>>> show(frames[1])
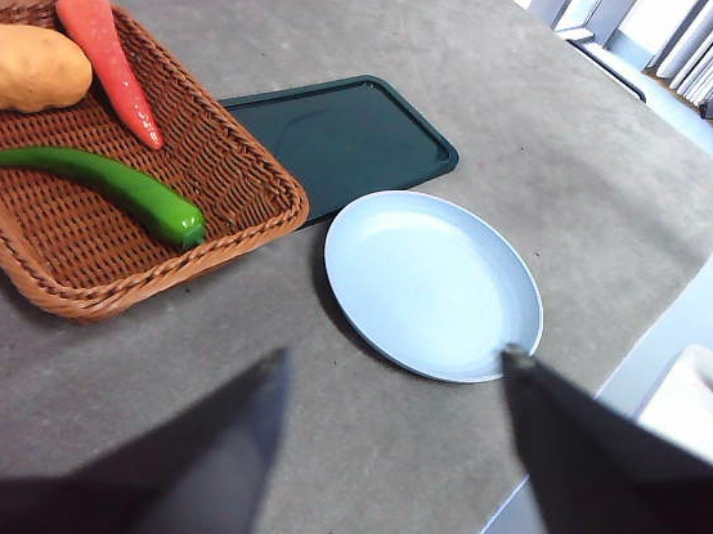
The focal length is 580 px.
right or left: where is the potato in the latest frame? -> left
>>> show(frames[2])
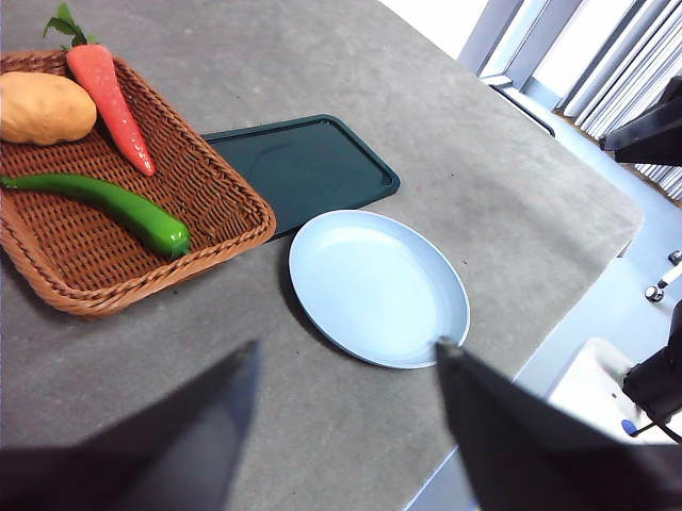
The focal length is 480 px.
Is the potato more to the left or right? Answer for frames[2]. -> left
